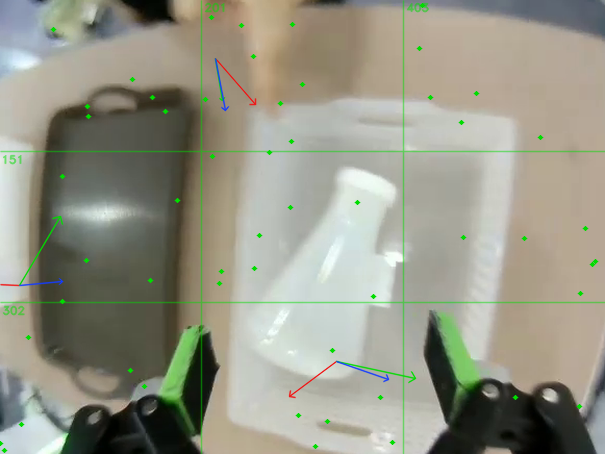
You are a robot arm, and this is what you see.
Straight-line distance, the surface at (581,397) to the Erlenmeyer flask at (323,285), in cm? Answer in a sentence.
That's roughly 30.1cm.
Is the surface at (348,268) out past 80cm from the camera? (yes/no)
No.
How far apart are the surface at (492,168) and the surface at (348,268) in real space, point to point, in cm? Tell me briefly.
About 15.2cm apart.
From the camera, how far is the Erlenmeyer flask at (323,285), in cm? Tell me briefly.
Around 30.9cm.
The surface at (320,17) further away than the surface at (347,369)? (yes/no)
Yes.
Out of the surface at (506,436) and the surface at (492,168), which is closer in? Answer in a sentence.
The surface at (506,436) sits closer.
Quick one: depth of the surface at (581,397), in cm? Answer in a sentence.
I'd estimate 28.7cm.
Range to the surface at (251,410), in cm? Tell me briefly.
About 33.1cm.
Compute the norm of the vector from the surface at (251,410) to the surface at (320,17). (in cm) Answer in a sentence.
It's about 41.3cm.
